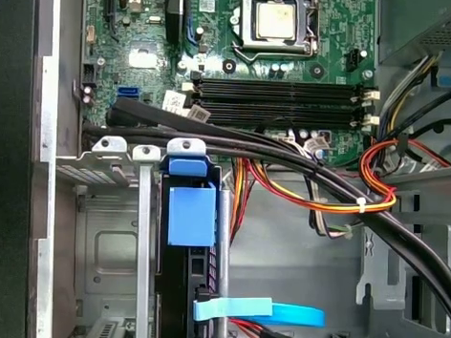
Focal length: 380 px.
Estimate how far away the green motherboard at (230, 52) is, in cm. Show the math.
Actual size ~ 24.4 cm
Opposite edges: (84, 52), (374, 52)
Apparent size = 374 - 84 = 290 px
Depth = focal length * actual size / apparent size = 380 * 24.4 / 290 = 32.0 cm
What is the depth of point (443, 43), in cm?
28.7
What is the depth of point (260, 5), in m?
0.31
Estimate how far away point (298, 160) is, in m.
0.25
